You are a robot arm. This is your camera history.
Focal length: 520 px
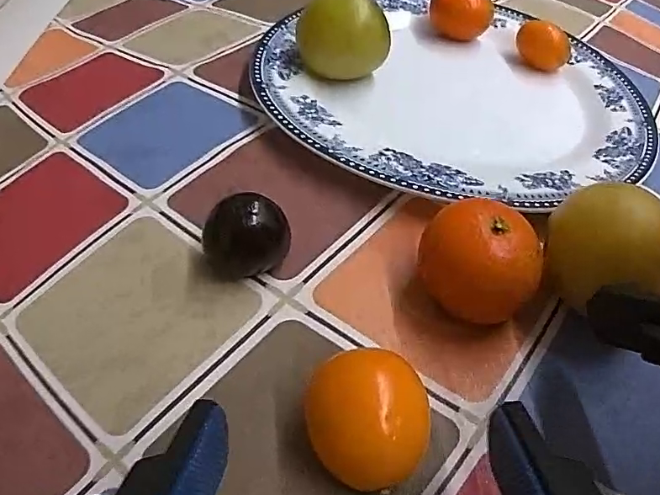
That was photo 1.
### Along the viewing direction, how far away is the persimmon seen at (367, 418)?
About 0.119m

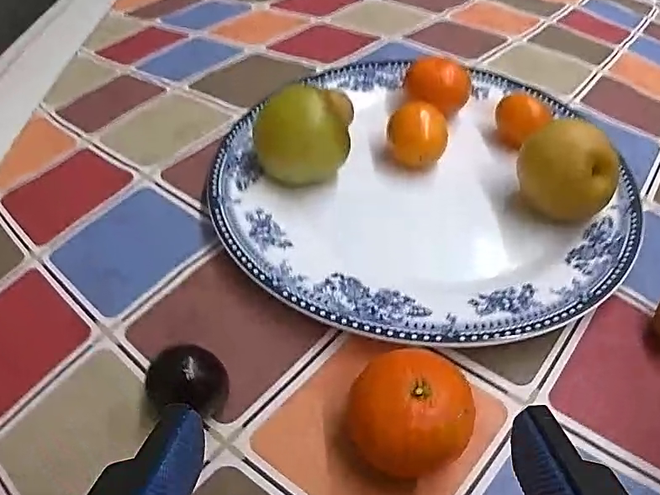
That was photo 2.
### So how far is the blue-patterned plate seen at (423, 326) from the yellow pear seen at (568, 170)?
About 0.096m

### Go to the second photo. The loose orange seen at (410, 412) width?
About 0.040m

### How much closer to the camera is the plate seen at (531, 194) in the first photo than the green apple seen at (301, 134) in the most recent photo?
0.033m

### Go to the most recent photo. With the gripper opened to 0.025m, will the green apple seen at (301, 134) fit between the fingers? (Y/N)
N

